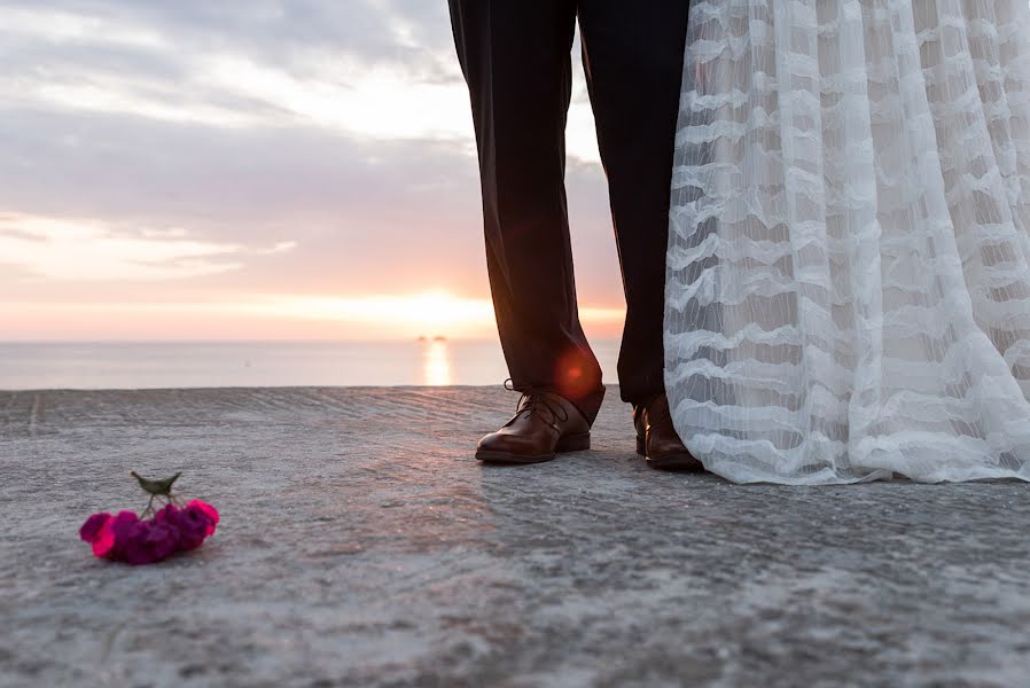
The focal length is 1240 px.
the brown leather dress shoe at column 537, row 431 depth (from camera) (m) = 2.13
the shoe sole at column 537, row 458 depth (from camera) (m) = 2.11
the brown leather dress shoe at column 537, row 431 span across (m) = 0.12
